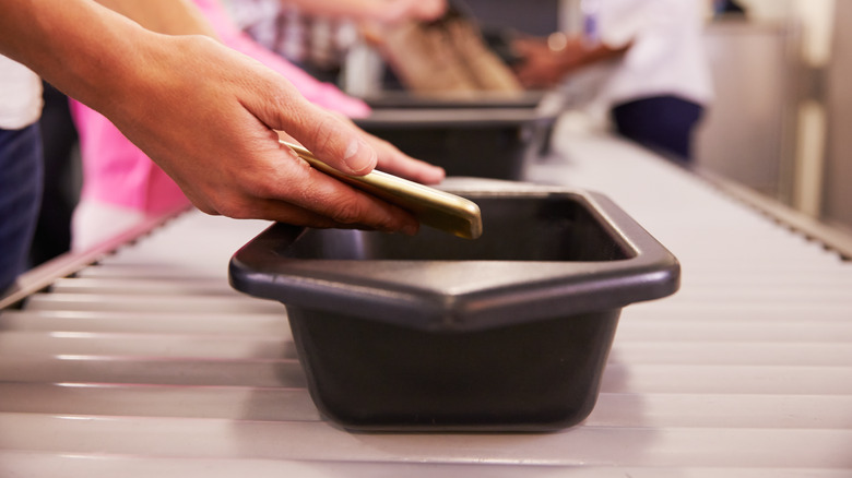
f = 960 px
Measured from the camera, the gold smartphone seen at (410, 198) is 60 cm away.
